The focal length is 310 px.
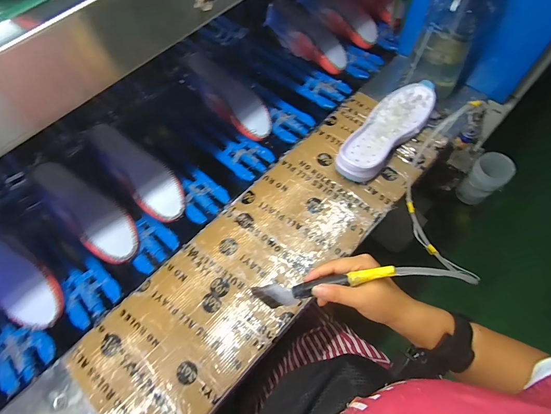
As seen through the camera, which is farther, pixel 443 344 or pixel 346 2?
pixel 346 2

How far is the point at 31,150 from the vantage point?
2.568 ft

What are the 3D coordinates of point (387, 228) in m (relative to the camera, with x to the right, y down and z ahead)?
(0.491, 0.092, 1.346)

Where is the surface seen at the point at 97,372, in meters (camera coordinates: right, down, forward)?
(-0.281, 0.262, 0.487)

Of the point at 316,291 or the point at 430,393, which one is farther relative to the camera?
the point at 316,291

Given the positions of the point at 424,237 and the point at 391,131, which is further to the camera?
the point at 391,131

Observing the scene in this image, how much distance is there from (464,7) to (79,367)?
0.913m

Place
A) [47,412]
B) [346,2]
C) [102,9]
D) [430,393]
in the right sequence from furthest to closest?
[346,2] > [102,9] > [47,412] > [430,393]

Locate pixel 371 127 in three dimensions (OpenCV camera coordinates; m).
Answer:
(0.209, -0.173, 0.665)

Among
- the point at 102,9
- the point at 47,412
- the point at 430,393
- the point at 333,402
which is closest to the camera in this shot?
the point at 430,393

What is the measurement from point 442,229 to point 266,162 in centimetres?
82.2

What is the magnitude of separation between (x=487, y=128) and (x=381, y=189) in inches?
17.55

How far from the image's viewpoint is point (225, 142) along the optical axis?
29.44 inches

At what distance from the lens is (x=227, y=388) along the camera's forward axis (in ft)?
1.538

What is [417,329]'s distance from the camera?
0.339 m

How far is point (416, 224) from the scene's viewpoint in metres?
0.572

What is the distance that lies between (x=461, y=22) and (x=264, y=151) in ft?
1.537

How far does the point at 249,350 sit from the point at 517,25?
808 millimetres

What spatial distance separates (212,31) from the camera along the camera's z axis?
0.955 metres

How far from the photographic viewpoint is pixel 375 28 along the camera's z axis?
0.874 meters

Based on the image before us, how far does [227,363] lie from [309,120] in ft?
1.863

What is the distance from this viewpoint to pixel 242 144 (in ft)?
2.410

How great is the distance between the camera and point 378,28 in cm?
90.9
